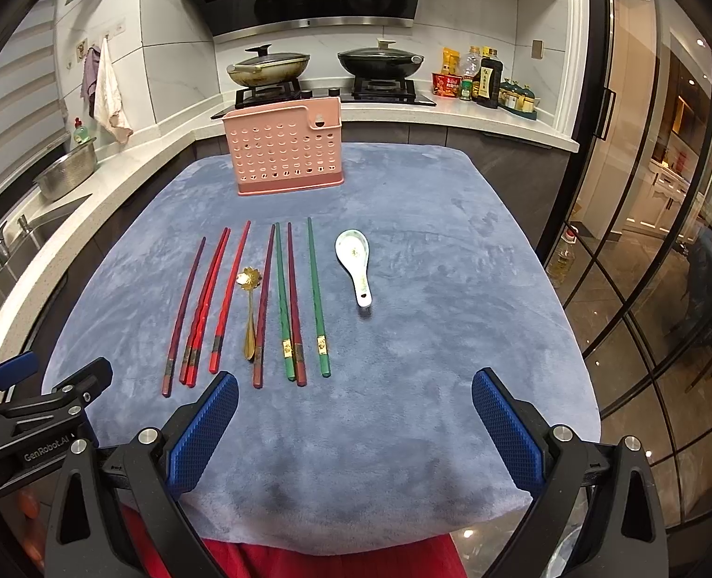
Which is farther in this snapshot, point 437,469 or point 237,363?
point 237,363

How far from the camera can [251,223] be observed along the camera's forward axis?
399mm

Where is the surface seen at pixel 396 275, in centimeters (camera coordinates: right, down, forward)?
(4.4, -1.5, 31.9)

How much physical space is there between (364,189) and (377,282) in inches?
8.24

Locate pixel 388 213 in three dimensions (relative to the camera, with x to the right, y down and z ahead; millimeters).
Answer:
(46, -108, 405)

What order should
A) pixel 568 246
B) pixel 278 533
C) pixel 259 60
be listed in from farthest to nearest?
pixel 568 246 > pixel 259 60 > pixel 278 533

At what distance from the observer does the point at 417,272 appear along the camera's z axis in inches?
12.71

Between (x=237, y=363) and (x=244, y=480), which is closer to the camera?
(x=244, y=480)

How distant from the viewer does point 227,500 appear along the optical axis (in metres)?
0.16

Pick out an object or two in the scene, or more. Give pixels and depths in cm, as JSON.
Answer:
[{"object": "chopsticks", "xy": [322, 345], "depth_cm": 25.4}, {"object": "dark sauce bottle", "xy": [489, 80], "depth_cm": 82.6}, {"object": "red packet", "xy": [447, 83], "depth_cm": 94.8}]

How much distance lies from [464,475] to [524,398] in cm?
9.0

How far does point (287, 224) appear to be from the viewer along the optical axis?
392 mm

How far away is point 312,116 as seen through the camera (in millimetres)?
422

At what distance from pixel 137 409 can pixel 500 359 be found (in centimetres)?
35.4

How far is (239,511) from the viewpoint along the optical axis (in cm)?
15.5

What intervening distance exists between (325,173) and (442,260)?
0.25 m

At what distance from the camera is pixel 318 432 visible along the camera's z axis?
0.668 ft

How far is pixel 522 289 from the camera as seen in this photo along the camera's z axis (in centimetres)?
30.2
